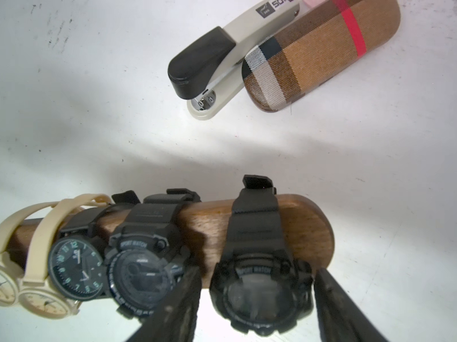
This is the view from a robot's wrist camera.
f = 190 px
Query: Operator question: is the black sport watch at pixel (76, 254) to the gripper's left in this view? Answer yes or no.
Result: yes
